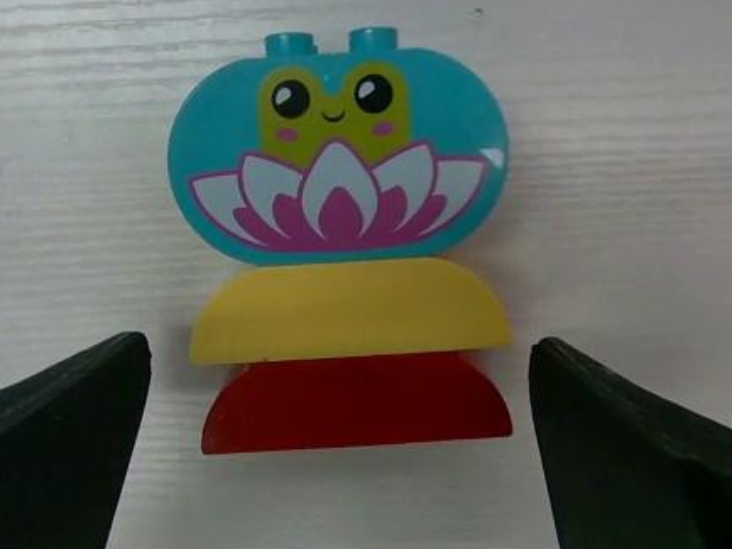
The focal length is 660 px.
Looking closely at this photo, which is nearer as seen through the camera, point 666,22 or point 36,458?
point 36,458

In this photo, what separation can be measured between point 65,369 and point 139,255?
1.63 inches

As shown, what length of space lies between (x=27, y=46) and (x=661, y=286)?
0.506 ft

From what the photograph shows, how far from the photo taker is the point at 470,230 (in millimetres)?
122

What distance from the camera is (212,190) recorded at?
4.69 inches

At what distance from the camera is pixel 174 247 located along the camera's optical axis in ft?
0.50

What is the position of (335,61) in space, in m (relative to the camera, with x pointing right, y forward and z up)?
(-0.005, 0.115, 0.037)

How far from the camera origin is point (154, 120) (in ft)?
0.48

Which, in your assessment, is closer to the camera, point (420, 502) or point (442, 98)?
point (442, 98)

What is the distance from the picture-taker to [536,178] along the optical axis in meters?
0.15

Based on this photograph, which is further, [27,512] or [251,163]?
[251,163]

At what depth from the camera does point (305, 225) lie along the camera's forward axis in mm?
121

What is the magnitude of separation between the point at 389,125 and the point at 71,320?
0.300ft

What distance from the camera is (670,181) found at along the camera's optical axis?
152 millimetres

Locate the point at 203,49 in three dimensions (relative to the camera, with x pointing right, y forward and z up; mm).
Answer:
(-35, 143, 49)

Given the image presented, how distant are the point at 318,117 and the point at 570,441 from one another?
0.07 m

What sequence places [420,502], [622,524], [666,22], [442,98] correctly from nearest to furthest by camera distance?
1. [622,524]
2. [442,98]
3. [666,22]
4. [420,502]

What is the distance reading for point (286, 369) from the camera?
12.7 cm

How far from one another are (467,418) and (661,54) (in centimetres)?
9.1

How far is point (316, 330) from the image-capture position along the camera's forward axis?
124 mm

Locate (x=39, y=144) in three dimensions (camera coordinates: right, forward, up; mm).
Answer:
(-73, 147, 29)

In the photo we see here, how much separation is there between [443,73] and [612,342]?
3.21 inches

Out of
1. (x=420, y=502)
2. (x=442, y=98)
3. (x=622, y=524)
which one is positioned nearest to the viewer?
(x=622, y=524)
